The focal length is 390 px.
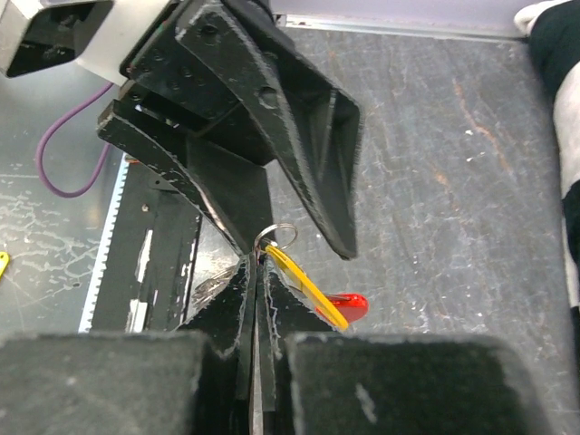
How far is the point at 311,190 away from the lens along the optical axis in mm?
171

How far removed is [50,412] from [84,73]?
70.3 centimetres

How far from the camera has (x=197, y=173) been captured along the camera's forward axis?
198 mm

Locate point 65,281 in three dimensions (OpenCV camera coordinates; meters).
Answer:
(-0.292, 0.083, 0.488)

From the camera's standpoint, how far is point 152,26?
0.535 ft

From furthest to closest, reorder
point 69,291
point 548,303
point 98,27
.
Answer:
point 548,303
point 69,291
point 98,27

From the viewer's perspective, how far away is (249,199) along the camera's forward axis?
0.728 feet

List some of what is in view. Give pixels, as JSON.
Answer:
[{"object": "yellow key", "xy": [304, 285]}, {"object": "small ring", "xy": [279, 237]}, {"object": "red tag", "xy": [347, 304]}]

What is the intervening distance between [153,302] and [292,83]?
39.2 centimetres

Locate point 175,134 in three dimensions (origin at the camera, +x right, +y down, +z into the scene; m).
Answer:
(-0.060, -0.043, 0.199)

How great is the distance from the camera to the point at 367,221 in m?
0.55

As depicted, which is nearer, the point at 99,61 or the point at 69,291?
the point at 99,61

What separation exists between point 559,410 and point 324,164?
490 millimetres

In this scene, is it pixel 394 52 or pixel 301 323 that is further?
pixel 394 52

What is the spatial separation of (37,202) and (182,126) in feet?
1.42

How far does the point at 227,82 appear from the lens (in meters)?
0.16

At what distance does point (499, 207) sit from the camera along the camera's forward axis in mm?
570

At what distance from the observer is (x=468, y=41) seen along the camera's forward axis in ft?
2.22
